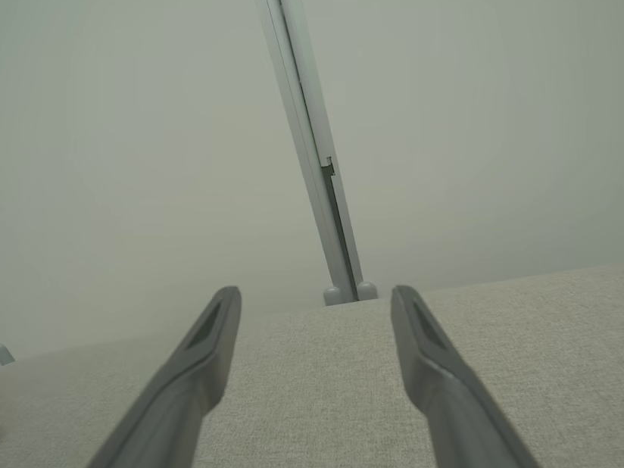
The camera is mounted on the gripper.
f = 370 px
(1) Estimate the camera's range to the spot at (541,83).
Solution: ~60.4 cm
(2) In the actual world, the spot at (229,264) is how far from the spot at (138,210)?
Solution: ~21.9 cm
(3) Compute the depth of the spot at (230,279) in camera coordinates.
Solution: ~81.3 cm
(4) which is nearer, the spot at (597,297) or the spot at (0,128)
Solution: the spot at (597,297)
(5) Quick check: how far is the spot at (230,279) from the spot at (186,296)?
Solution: ~12.2 cm
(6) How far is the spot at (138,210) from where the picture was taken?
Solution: ~78.5 cm
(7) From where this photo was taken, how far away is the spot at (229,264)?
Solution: ~80.2 cm
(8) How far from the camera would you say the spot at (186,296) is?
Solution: ~84.5 cm
